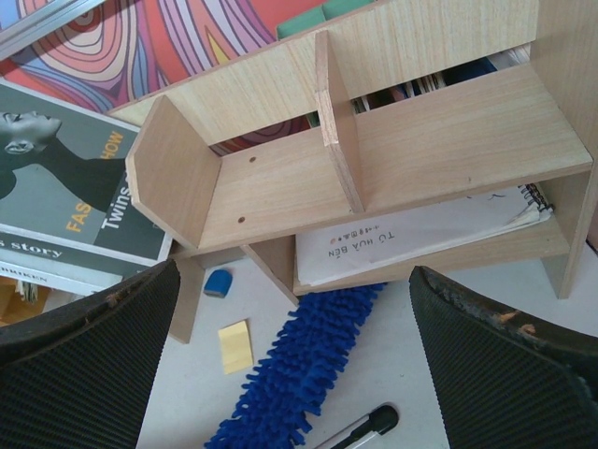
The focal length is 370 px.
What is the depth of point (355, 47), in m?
0.354
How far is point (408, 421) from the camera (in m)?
0.451
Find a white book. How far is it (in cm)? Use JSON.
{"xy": [21, 267], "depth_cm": 35.5}
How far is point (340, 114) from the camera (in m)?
0.315
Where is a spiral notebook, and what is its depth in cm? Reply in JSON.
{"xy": [333, 253], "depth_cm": 47.0}
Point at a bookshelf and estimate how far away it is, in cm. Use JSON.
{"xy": [518, 125], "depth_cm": 32.8}
